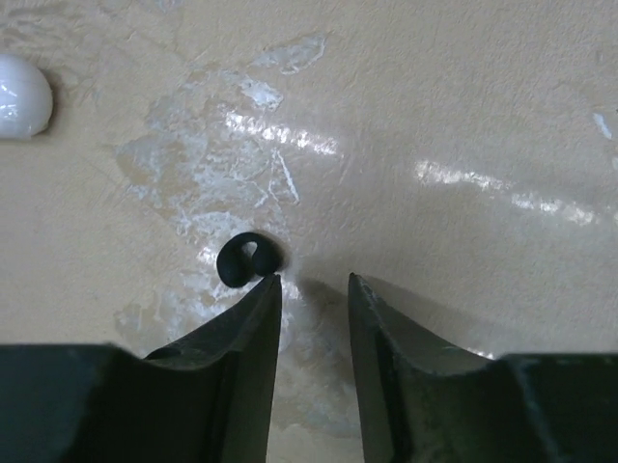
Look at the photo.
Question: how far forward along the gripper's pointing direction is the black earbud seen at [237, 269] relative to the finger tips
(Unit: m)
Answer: 0.013 metres

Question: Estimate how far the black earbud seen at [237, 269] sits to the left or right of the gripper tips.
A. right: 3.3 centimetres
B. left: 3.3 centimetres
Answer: B. left: 3.3 centimetres

